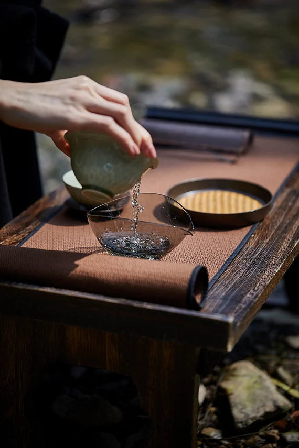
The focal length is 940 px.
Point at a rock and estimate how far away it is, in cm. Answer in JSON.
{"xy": [251, 395], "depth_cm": 129.2}
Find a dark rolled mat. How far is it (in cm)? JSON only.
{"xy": [198, 136], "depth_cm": 144.8}
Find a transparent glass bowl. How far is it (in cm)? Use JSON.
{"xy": [142, 230], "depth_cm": 105.4}
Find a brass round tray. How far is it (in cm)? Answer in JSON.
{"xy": [222, 201], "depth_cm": 122.5}
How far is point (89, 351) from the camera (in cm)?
98.9
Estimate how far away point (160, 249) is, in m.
1.04
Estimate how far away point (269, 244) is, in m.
1.11
